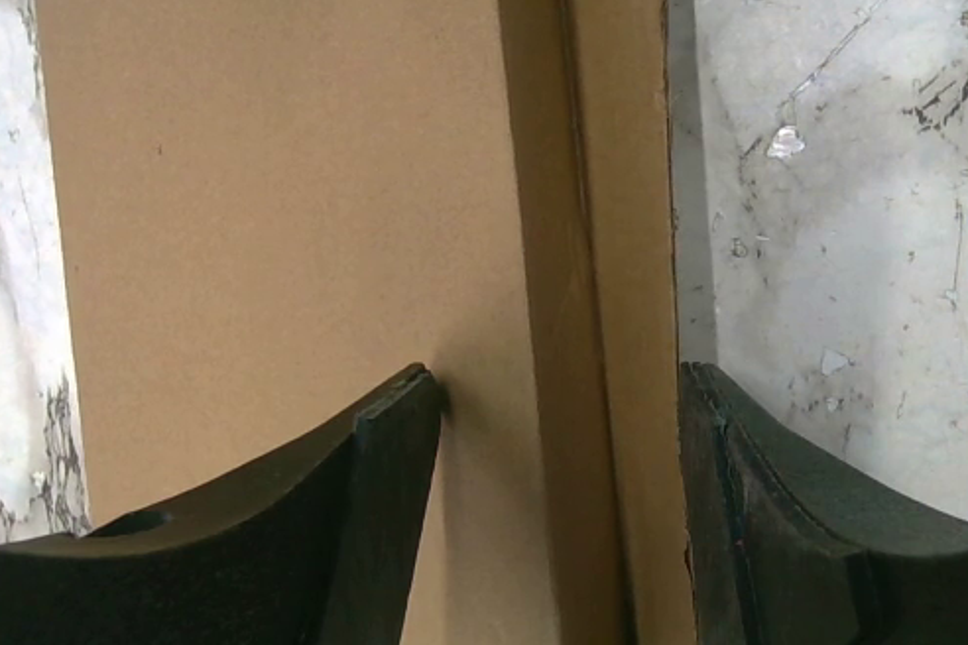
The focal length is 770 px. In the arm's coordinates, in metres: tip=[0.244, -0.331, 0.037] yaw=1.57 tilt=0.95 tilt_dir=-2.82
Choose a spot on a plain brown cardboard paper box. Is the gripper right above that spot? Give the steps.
Plain brown cardboard paper box: pixel (305, 44)
Going straight down, the gripper lands at: (558, 381)
Error right in the picture ~ -0.050 m
Error up in the picture ~ 0.068 m
Picture right, in the arm's axes = (cos(yaw), sin(yaw)) = (cos(1.57), sin(1.57)) = (0.001, 1.000)
Picture up, in the arm's axes = (-sin(yaw), cos(yaw)) = (-1.000, 0.001)
Move = error right * picture right + error up * picture up = -0.050 * (0.001, 1.000) + 0.068 * (-1.000, 0.001) = (-0.068, -0.050) m
Target = tip + move = (0.244, -0.331) + (-0.068, -0.050) = (0.176, -0.381) m
Length of the move = sqrt((-0.068)**2 + (-0.050)**2) = 0.084 m
Lined up (within 0.02 m)? 0.084 >= 0.02, so no
